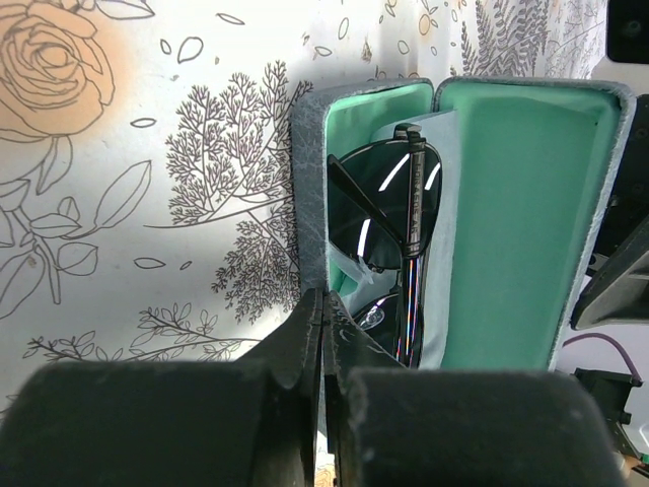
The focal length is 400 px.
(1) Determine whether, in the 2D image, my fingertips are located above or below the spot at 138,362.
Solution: The fingertips appear above the spot at 138,362 in the 2D image.
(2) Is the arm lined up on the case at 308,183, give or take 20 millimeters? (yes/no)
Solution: No
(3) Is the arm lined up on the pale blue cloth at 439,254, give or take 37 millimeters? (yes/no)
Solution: No
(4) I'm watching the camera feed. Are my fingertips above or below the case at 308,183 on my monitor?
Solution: In the photo, the fingertips are below the case at 308,183.
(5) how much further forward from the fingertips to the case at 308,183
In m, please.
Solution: Close to 0.019 meters.
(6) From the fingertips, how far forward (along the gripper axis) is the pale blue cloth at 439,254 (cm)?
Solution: The pale blue cloth at 439,254 is 3.5 centimeters ahead.
